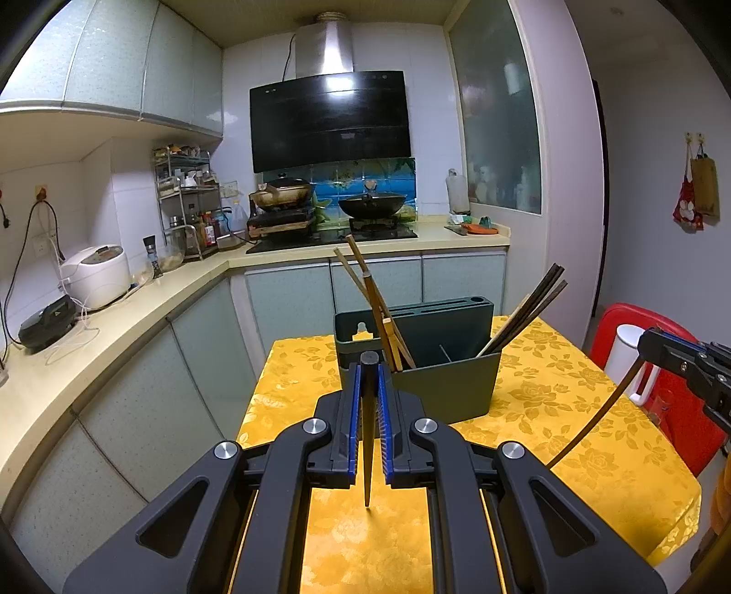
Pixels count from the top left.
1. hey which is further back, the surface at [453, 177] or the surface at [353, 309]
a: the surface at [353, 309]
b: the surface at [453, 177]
b
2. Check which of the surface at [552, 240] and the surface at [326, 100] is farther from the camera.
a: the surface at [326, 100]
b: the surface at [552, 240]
a
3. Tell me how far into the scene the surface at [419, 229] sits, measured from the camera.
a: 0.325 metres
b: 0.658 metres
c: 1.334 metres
c
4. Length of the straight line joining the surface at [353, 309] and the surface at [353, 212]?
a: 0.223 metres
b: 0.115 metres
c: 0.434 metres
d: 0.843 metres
c
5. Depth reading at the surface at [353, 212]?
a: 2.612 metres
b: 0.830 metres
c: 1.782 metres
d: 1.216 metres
d
